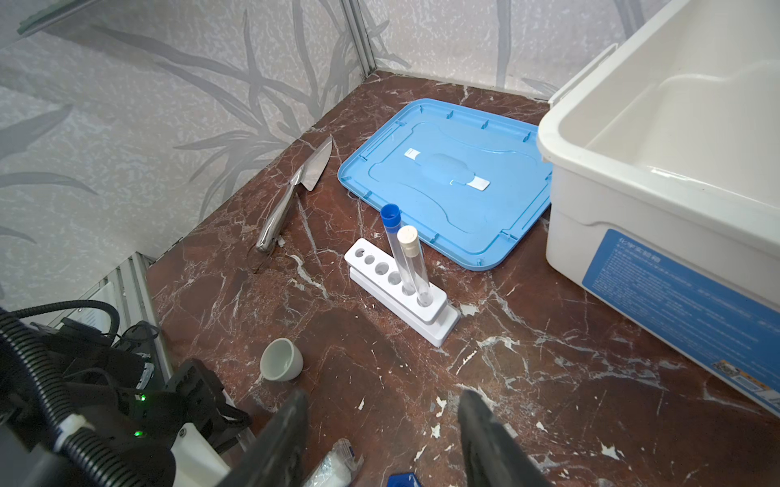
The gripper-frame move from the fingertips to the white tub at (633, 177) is 0.152 metres to the right, 0.048 metres up and 0.098 metres forward.
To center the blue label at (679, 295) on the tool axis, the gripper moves 0.218 metres to the right and 0.031 metres down.
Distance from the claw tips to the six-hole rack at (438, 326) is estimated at 0.229 metres.
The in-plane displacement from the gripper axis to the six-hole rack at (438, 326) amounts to 0.069 metres to the right and 0.129 metres down.
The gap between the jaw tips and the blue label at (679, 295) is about 0.240 metres.
